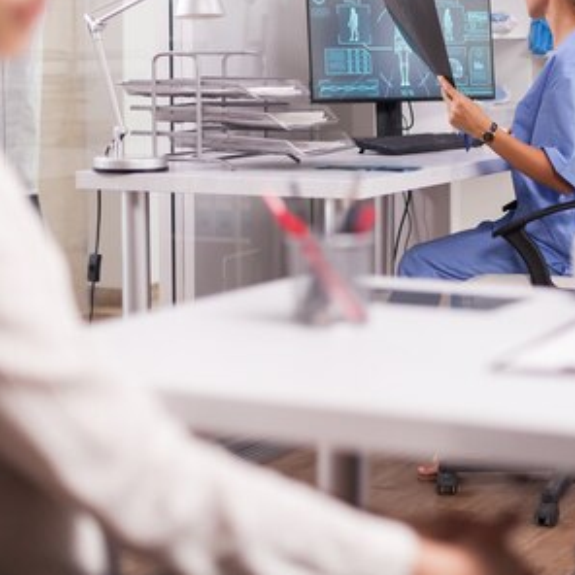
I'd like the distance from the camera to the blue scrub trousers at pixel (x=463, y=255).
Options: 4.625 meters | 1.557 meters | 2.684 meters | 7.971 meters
4.625 meters
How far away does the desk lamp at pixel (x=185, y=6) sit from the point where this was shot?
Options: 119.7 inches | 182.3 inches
182.3 inches
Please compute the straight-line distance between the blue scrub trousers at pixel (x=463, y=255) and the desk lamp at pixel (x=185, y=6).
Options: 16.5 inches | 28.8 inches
28.8 inches
